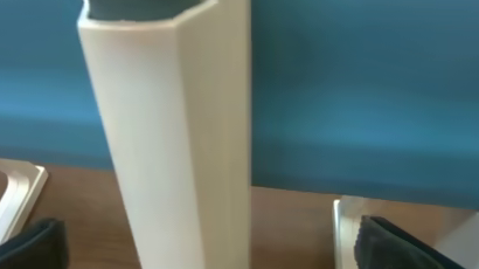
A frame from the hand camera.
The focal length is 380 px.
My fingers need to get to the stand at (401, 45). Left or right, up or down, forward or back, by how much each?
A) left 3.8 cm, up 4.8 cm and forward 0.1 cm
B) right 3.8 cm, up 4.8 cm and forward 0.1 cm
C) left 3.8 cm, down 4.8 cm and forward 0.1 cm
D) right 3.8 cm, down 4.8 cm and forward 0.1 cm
B
